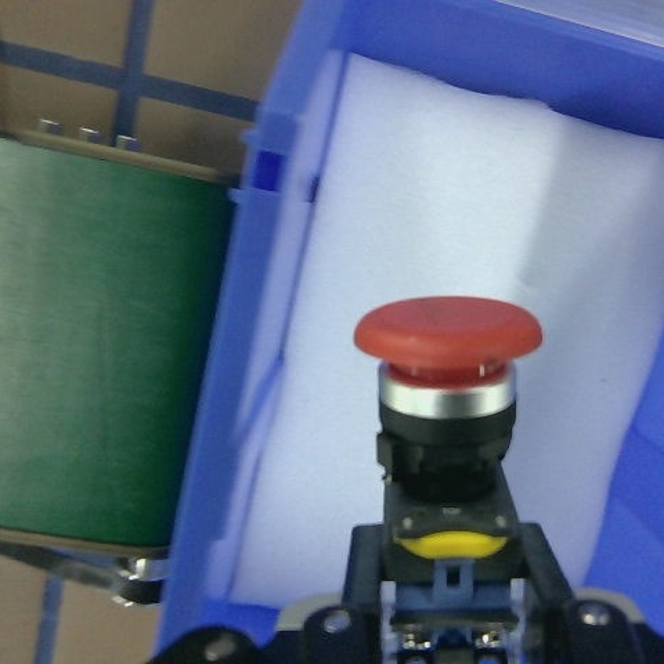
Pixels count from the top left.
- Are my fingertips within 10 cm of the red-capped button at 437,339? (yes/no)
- Yes
